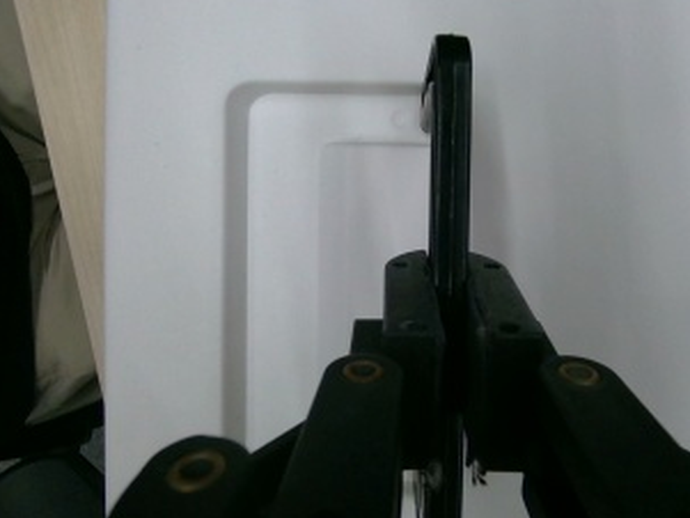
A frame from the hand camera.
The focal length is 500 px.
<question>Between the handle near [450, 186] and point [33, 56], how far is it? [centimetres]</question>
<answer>36.4 centimetres</answer>
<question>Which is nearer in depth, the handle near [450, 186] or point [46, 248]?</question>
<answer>the handle near [450, 186]</answer>
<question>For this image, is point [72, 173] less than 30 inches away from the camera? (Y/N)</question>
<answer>Y</answer>
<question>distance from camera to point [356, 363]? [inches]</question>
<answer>3.0 inches</answer>
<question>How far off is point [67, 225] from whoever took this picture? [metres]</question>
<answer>0.355 metres</answer>
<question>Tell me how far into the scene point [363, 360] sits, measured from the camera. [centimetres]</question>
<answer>7.5 centimetres</answer>
